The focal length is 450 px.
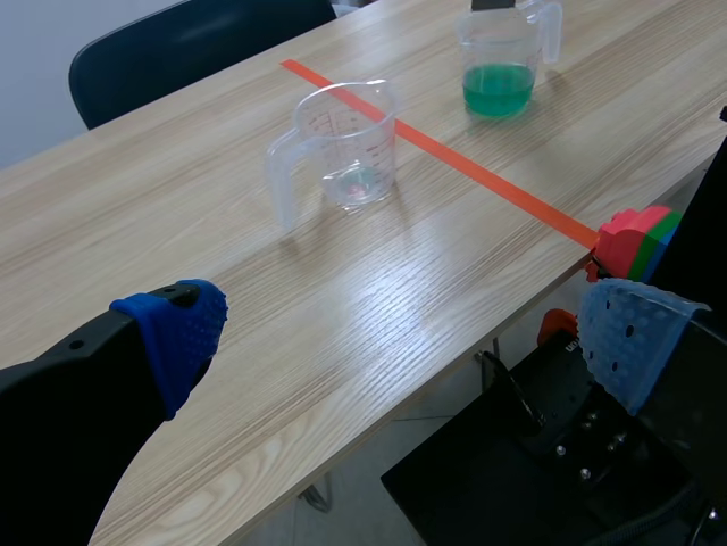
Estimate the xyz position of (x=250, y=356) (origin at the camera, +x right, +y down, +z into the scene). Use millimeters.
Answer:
(-89, 57, 341)

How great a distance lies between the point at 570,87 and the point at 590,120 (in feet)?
0.230

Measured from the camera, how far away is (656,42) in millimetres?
547

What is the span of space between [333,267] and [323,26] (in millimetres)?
533

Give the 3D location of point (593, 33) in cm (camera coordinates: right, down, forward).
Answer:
(30.0, -32.9, 58.5)

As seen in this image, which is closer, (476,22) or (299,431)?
(299,431)

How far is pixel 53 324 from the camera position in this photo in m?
0.392

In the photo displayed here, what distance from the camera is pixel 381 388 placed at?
309 millimetres

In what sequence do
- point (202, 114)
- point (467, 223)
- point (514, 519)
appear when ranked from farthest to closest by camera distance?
point (202, 114) > point (514, 519) > point (467, 223)

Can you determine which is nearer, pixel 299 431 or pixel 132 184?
pixel 299 431

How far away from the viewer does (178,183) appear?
1.650 feet

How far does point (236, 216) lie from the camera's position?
451 mm

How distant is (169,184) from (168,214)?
0.053 meters

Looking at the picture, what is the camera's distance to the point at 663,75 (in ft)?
1.639

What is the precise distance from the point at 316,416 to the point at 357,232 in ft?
0.577

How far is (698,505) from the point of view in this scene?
1.284 feet

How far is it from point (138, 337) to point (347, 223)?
347 millimetres

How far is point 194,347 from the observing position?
9.4cm

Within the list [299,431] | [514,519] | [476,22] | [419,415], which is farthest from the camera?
[419,415]

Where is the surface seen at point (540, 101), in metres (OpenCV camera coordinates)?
(0.195, -0.203, 0.501)

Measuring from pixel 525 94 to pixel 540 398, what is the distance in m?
0.339

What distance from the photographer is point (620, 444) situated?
1.467ft

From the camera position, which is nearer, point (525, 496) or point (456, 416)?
point (525, 496)
